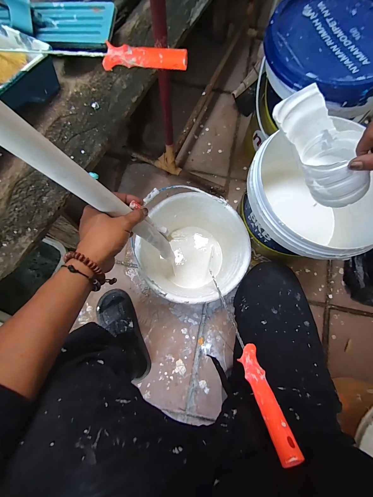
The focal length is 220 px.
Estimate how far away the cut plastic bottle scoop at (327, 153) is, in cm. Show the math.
Edges: (298, 91), (354, 203)
Actual span ≈ 19.9 cm
Span in pixels = sqrt((354 - 298)^2 + (203 - 91)^2) = 125 px
Distance from the camera = focal length * actual span / span in pixels = 220 * 19.9 / 125 = 35.0 cm
